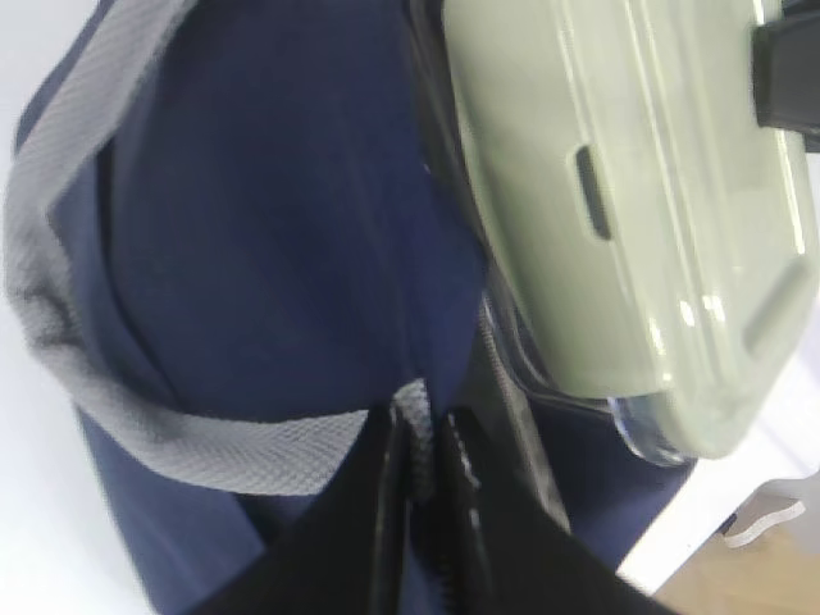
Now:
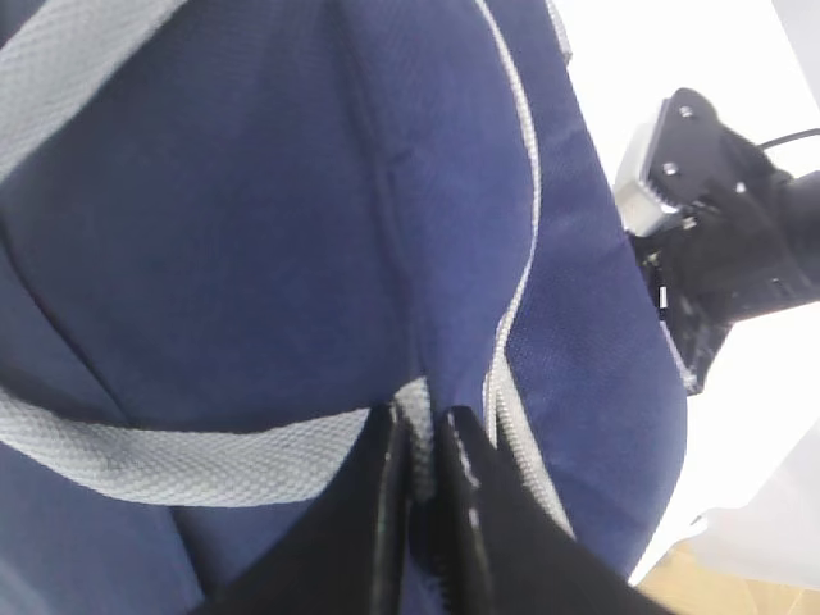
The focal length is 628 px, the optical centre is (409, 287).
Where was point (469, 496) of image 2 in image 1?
on the gripper
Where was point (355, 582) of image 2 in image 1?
on the gripper
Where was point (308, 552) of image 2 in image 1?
on the gripper
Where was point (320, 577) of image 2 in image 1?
on the gripper
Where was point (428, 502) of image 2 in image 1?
on the gripper
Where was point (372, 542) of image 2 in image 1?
on the gripper
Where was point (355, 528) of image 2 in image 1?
on the gripper
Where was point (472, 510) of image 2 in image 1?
on the gripper
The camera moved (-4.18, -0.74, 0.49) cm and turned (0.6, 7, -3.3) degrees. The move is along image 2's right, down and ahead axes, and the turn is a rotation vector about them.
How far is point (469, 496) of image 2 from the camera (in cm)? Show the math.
Match in image 1: it moves with the camera, so can't triangulate
Estimated depth ~ 8.4 cm
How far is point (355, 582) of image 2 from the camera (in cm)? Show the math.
Match in image 1: it moves with the camera, so can't triangulate
Estimated depth ~ 6.5 cm
